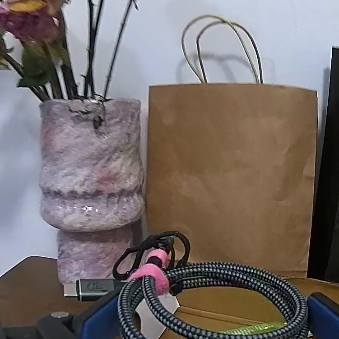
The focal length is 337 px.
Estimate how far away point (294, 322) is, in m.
0.123
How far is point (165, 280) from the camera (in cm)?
15.8
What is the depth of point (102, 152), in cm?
34.3
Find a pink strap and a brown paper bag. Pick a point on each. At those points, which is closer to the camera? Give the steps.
Pink strap: at (162, 281), depth ~ 15.7 cm
Brown paper bag: at (232, 175), depth ~ 38.4 cm
Depths: 15.7 < 38.4
Closer: pink strap
